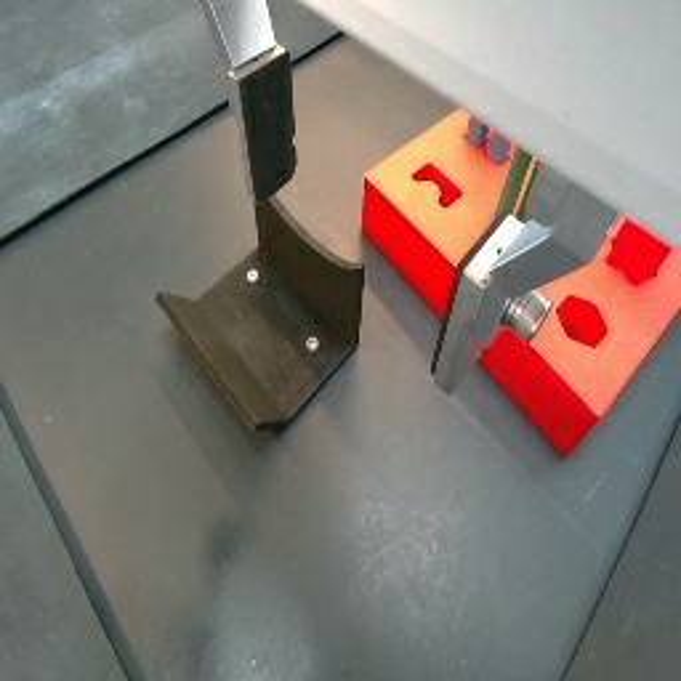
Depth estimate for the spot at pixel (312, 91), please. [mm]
508 mm
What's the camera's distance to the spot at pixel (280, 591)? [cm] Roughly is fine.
26 cm
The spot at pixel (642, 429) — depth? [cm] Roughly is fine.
32 cm
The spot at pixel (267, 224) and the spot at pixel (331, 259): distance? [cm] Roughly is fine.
8 cm
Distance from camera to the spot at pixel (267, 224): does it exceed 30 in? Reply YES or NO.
NO
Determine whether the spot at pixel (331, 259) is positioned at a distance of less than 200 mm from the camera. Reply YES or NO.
NO
